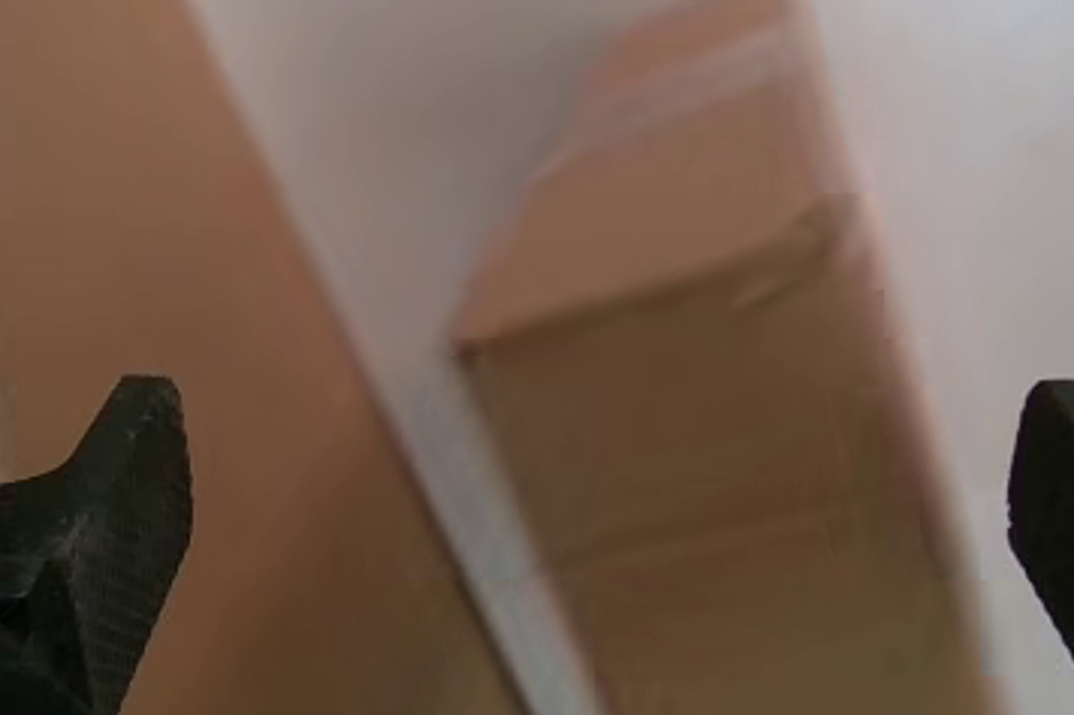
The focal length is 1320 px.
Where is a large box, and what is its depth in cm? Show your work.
Position in the image: (677, 345)
Edges: (549, 567), (926, 458)
Size in the image = sqrt((926 - 549)^2 + (567 - 458)^2) = 392 px
True size ≈ 4.6 cm
Distance from the camera = focal length * true size / size in the image = 1320 * 4.6 / 392 = 15.5 cm
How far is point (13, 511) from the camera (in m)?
0.128
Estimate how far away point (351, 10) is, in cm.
38.0
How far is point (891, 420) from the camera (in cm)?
14.6
